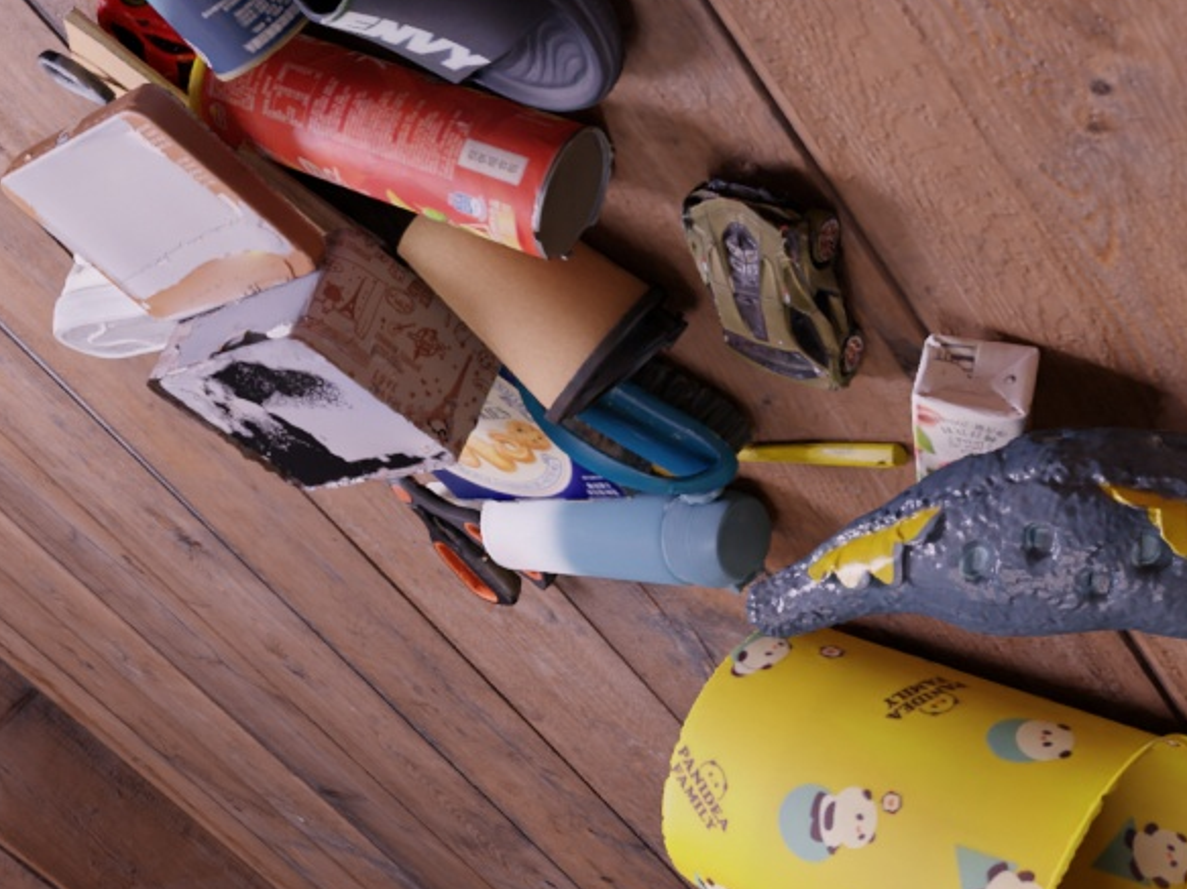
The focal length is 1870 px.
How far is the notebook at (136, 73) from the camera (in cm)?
108.9
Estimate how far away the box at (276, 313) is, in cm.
103.5
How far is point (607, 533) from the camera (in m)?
1.152
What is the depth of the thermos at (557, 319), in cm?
98.4
